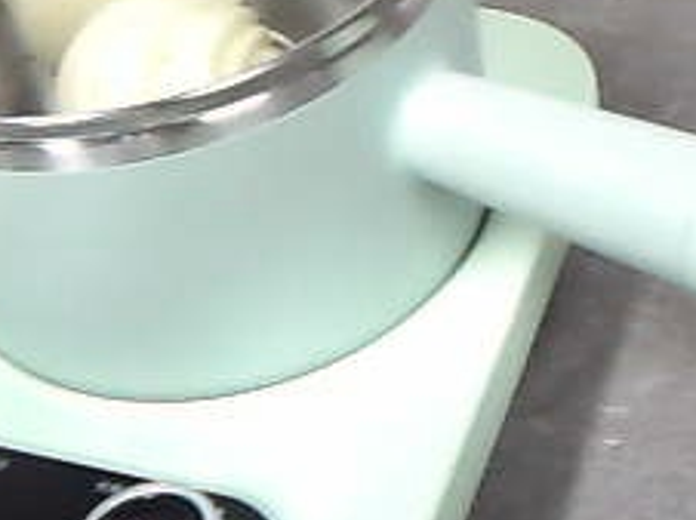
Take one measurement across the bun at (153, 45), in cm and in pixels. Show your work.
Real size ≈ 4.9 cm
Opposite edges: (56, 70), (253, 21)
Size in pixels = √((253 - 56)² + (70 - 21)²) = 203 px
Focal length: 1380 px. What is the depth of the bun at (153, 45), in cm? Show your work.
Depth = focal length · real size / size in pixels = 1380 · 4.9 / 203 = 33.3 cm
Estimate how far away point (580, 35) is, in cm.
51.1
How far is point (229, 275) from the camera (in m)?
0.311
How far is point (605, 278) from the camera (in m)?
0.429
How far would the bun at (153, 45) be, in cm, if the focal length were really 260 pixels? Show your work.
Depth = focal length · real size / size in pixels = 260 · 4.9 / 203 = 6.3 cm
